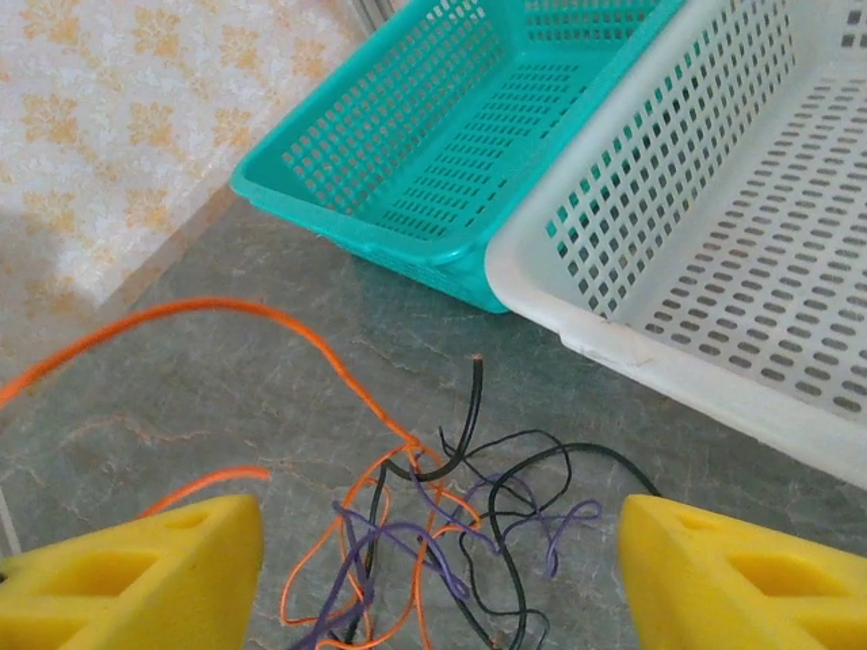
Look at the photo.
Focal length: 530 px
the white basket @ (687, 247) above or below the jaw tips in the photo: above
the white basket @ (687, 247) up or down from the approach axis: down
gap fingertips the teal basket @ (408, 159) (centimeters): 43.9
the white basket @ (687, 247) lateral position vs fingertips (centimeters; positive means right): +15.2
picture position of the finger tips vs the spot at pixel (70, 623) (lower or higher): higher
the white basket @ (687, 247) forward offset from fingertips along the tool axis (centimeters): 24.1
